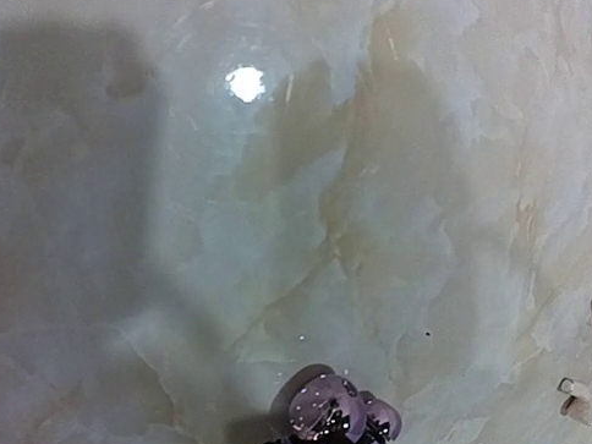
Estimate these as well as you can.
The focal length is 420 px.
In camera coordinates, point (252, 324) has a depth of 8.3 centimeters.
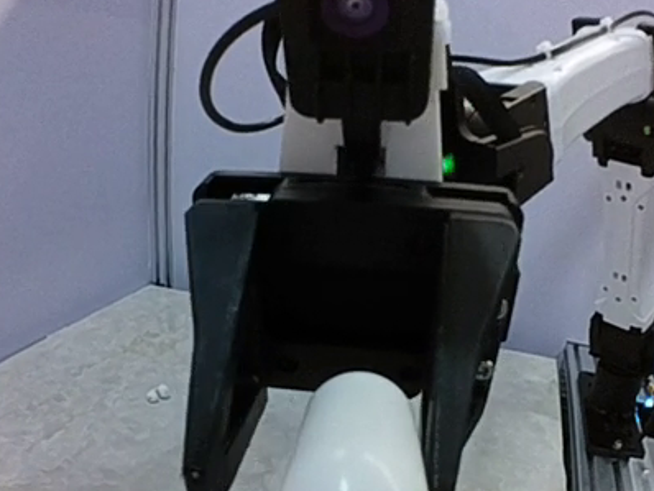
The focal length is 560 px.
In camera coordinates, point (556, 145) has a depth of 30.1 centimeters.
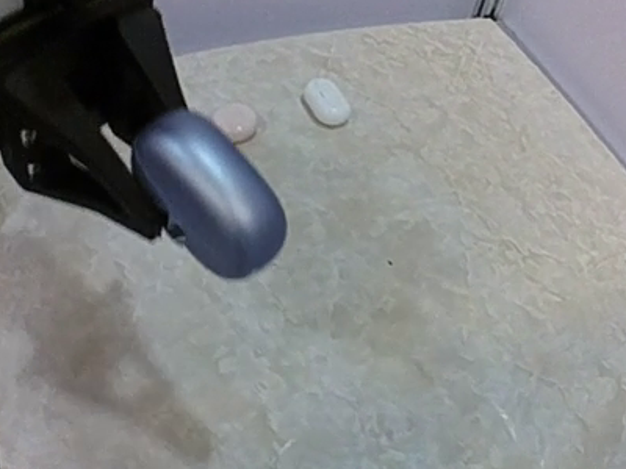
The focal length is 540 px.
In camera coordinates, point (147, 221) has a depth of 18.0 centimeters.
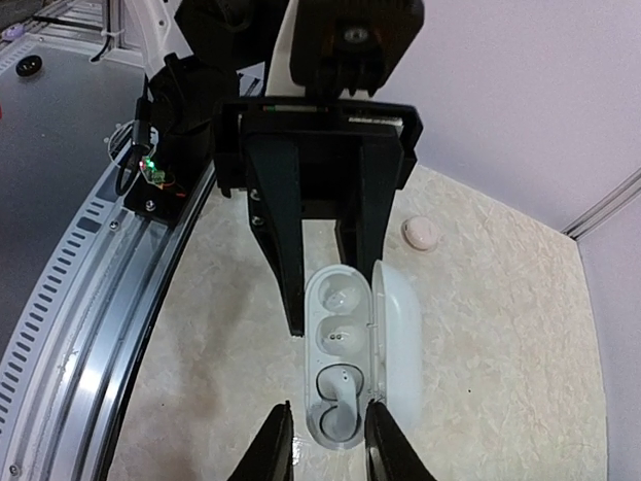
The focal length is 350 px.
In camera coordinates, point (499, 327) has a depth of 43.7 centimeters.
